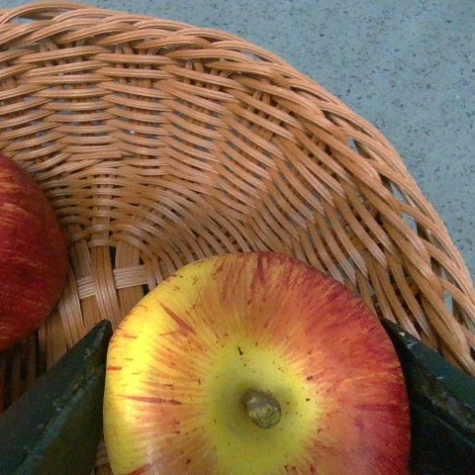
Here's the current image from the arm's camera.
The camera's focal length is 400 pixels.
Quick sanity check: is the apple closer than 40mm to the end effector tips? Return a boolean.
True

